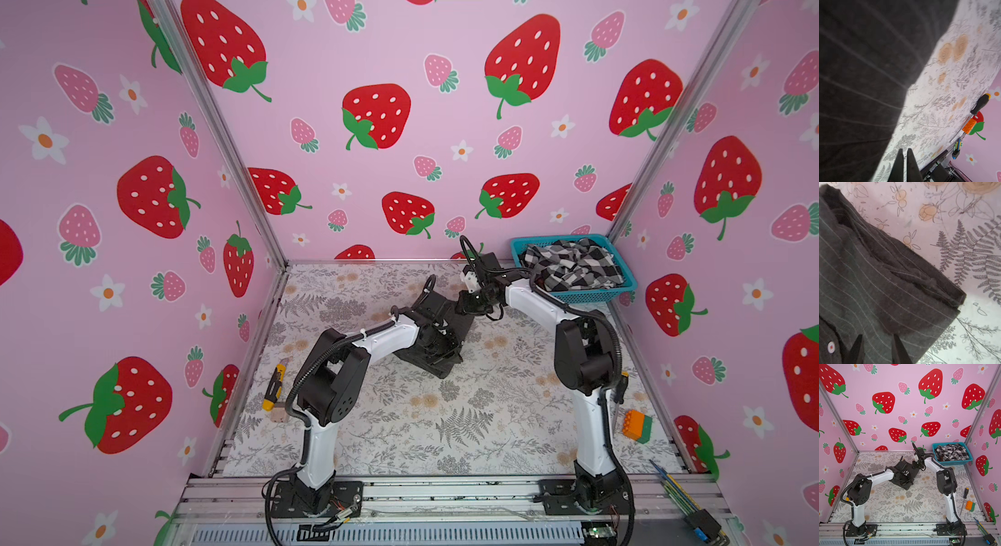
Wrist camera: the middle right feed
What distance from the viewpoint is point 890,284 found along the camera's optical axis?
0.110 meters

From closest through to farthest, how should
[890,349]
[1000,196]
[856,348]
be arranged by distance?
[856,348] < [890,349] < [1000,196]

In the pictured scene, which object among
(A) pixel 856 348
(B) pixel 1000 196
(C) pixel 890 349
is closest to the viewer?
(A) pixel 856 348

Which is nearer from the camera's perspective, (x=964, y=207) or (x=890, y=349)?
(x=890, y=349)

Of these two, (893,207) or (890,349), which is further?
(893,207)

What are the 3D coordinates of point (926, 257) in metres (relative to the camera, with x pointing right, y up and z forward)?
(0.017, 0.017, 0.152)

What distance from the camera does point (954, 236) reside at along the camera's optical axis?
0.148 meters

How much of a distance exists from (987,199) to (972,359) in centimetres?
15.3

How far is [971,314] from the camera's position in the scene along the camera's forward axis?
149 millimetres

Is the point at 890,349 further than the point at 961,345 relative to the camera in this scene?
No

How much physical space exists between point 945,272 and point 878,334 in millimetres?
94

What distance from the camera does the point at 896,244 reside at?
0.496 ft

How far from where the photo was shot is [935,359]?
156 millimetres

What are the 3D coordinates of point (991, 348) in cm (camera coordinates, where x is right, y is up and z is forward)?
(7.7, -7.0, 14.8)

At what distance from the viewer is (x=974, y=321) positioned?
149mm

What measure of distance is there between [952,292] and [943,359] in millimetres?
73

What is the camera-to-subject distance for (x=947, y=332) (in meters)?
0.153

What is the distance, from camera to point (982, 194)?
143mm

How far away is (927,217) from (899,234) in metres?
0.036

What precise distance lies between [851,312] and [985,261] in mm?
142

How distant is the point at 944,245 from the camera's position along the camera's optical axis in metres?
0.149

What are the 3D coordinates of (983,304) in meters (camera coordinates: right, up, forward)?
(0.070, -0.030, 0.147)

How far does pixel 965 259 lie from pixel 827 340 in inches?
6.94
